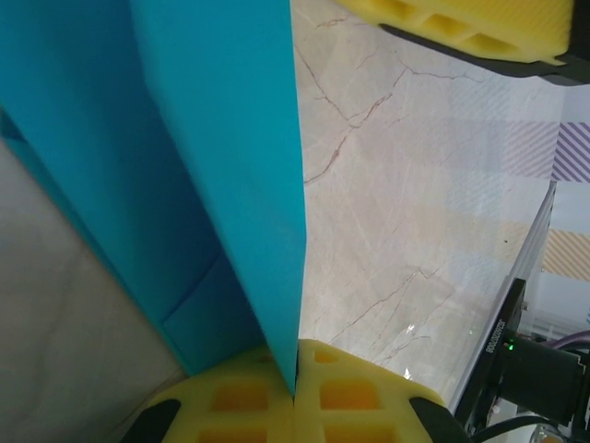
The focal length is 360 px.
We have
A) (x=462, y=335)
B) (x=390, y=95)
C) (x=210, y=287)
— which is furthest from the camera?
(x=462, y=335)

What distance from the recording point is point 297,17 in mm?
76

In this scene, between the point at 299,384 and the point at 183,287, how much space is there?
2.8 centimetres

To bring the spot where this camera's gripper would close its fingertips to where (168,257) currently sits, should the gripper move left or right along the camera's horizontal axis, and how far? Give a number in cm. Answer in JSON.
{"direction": "left", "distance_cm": 2.2}

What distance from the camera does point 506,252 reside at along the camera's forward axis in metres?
0.32

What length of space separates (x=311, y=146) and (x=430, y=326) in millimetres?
148

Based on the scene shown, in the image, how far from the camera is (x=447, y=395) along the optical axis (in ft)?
0.86

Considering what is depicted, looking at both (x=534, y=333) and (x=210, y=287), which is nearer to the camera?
(x=210, y=287)

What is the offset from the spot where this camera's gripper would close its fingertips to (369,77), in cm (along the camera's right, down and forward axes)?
(2.1, -7.6, 0.8)

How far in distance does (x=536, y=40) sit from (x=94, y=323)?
9.1 cm

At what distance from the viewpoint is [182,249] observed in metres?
0.06

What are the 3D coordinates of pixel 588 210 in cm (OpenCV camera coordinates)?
(43.9, -1.7, 52.6)

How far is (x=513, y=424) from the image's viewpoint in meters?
0.31

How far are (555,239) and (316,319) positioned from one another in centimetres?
63.0

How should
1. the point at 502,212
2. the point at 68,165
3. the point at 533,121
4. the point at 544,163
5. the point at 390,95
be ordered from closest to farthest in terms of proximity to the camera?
the point at 68,165, the point at 390,95, the point at 502,212, the point at 533,121, the point at 544,163

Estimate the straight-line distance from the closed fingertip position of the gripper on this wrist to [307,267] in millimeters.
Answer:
24

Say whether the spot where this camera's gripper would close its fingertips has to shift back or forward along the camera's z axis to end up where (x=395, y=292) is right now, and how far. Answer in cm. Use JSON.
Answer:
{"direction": "forward", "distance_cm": 5.4}

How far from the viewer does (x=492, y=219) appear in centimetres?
25.4

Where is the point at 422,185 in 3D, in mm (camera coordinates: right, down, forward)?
(54, -15, 146)

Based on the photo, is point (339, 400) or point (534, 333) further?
point (534, 333)

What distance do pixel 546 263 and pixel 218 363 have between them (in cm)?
69.5

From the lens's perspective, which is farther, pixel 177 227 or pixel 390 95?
pixel 390 95

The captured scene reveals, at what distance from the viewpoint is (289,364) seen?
7.3 cm

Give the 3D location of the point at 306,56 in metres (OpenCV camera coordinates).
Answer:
(0.004, -0.037, 0.080)

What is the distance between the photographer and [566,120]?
486 mm

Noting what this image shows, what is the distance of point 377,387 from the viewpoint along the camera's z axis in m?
0.07

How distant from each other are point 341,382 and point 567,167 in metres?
0.60
